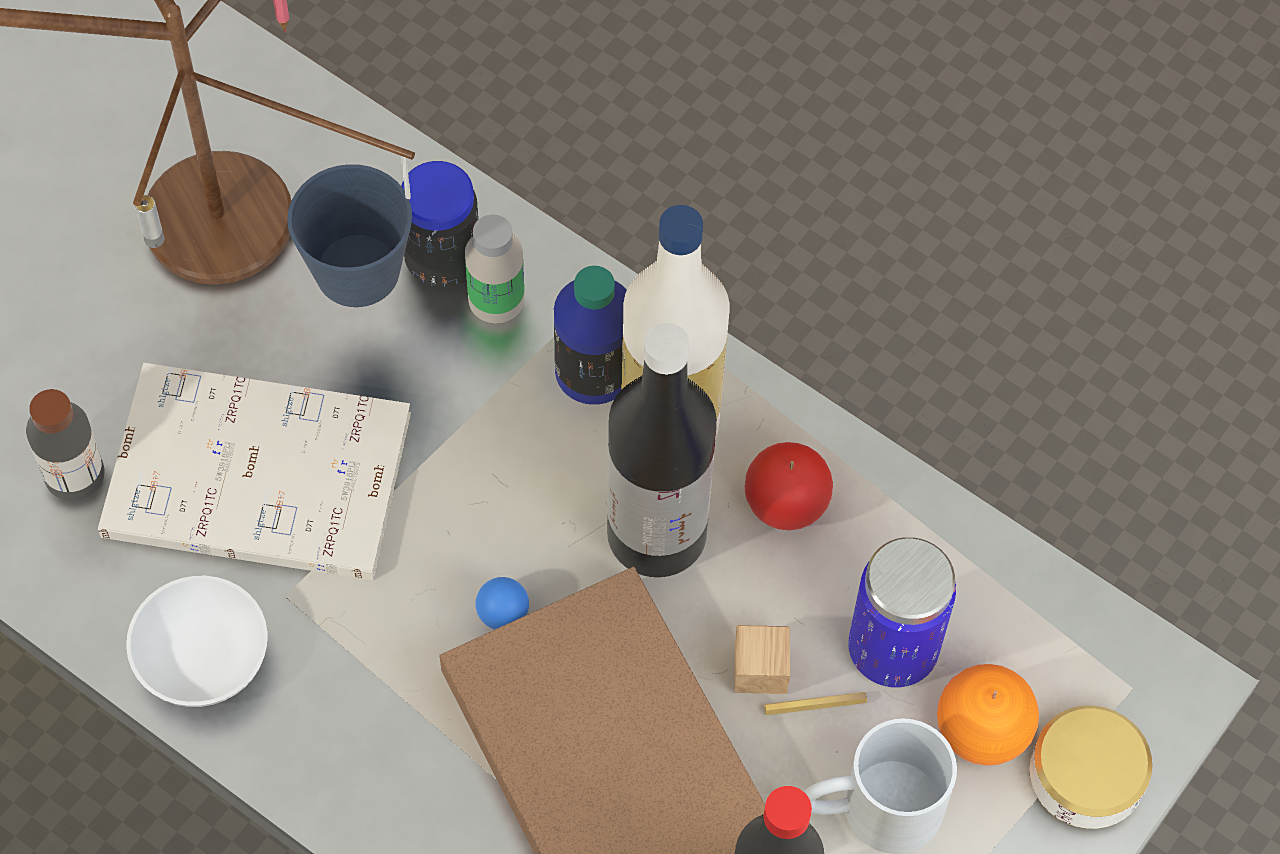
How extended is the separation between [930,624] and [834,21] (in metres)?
1.415

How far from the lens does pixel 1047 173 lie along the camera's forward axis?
321.3 centimetres

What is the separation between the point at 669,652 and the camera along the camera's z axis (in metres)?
2.097

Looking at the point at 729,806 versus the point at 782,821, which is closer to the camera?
the point at 782,821

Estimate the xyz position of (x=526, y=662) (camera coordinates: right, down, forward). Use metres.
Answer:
(-0.083, 0.172, 2.092)

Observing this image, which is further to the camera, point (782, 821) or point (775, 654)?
point (775, 654)

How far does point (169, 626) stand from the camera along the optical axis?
6.984 feet

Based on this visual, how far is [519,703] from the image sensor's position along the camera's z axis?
2.077 meters

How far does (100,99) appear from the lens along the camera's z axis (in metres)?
2.346

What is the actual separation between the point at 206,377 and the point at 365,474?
15.1cm

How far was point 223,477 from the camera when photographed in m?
2.174

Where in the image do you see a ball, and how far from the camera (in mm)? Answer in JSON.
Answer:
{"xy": [501, 602], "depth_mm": 2106}

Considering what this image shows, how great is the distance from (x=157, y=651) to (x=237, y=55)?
1.754 ft

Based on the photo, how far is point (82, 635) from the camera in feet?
6.996

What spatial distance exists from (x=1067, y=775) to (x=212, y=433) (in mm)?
693

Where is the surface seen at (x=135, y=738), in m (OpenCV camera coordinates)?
(-0.509, 0.315, 2.893)

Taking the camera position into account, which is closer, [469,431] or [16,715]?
[469,431]

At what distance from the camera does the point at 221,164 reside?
90.68 inches
